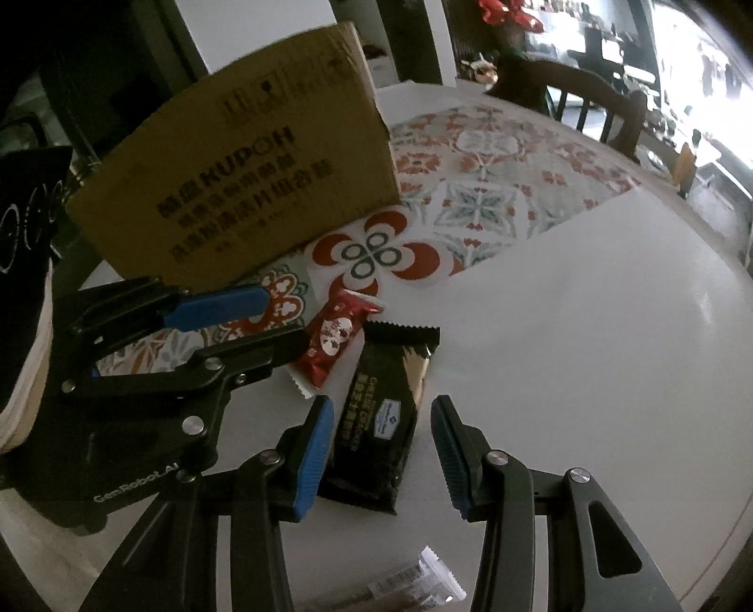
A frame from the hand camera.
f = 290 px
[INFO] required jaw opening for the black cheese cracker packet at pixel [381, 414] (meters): 0.034
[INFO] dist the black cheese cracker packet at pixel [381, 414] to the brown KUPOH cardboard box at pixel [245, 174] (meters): 0.165
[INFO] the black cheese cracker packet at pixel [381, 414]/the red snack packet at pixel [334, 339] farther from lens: red snack packet
